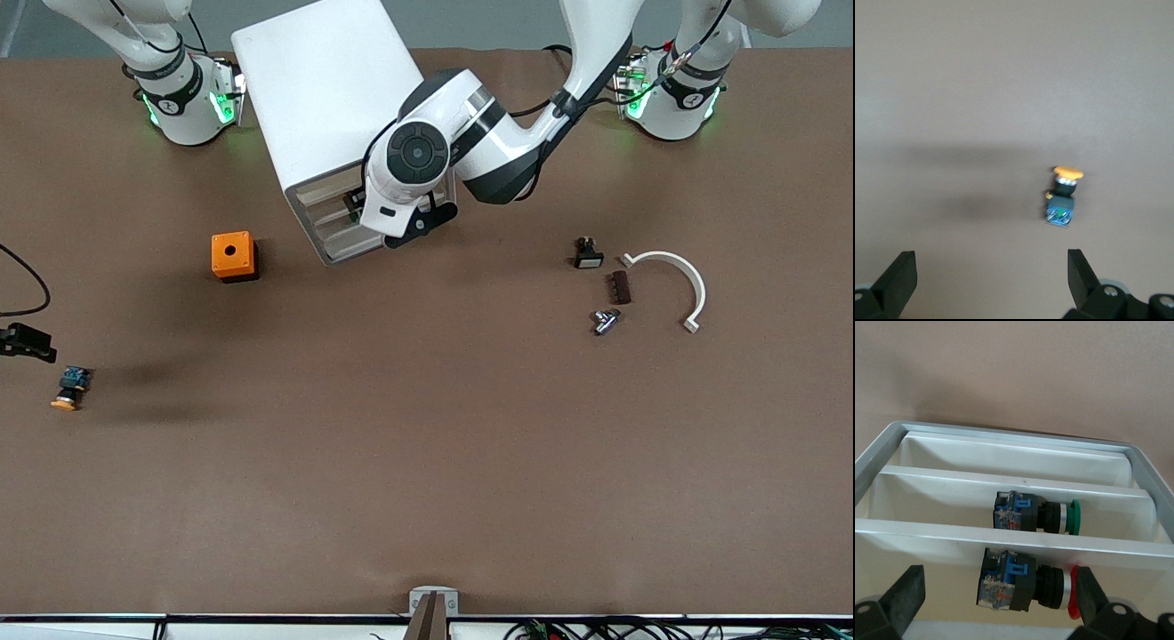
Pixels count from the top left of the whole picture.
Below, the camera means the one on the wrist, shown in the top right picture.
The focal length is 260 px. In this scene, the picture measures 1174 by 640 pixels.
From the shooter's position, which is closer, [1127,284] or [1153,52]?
[1153,52]

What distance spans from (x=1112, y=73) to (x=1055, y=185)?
17.1cm

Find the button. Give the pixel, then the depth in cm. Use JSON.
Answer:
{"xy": [1063, 195], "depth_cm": 34.9}

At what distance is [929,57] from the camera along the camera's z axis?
360mm

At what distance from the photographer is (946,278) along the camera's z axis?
1.294 ft

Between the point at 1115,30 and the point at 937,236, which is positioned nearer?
the point at 1115,30

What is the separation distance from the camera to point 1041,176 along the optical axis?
0.371m

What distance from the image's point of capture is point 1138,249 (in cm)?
37.6

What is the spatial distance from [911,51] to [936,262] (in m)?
0.316

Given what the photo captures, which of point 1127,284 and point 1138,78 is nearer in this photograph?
point 1138,78

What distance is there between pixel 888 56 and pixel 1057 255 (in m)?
0.381

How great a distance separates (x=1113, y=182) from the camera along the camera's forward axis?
0.367m

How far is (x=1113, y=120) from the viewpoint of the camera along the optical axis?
358mm

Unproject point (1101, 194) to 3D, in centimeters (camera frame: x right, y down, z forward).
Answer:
(12.5, 5.0, 37.0)

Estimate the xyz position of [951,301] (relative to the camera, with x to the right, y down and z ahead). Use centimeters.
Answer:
(-10.0, 22.3, 39.8)

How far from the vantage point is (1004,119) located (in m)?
0.365

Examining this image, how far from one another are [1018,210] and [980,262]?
0.101 meters

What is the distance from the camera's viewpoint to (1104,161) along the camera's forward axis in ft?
1.196
